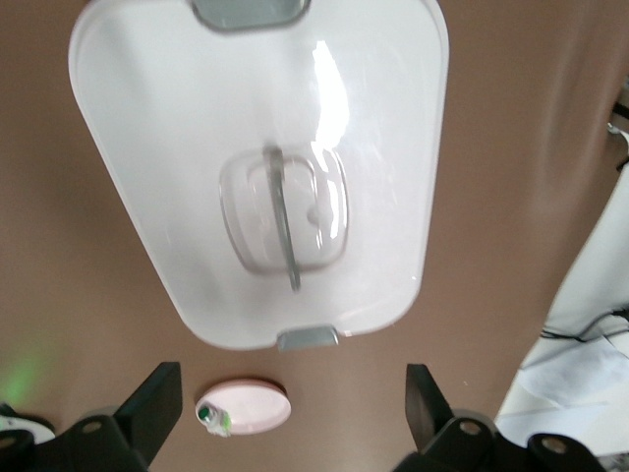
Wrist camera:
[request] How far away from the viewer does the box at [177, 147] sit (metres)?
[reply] roughly 0.256 metres
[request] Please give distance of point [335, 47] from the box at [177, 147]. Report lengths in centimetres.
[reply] roughly 12.1 centimetres
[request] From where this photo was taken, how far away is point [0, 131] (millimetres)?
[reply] roughly 383 millimetres
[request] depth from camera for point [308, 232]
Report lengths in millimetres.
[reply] roughly 316 millimetres
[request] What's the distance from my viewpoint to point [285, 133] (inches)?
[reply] roughly 10.2 inches
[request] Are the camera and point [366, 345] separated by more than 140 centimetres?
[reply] no
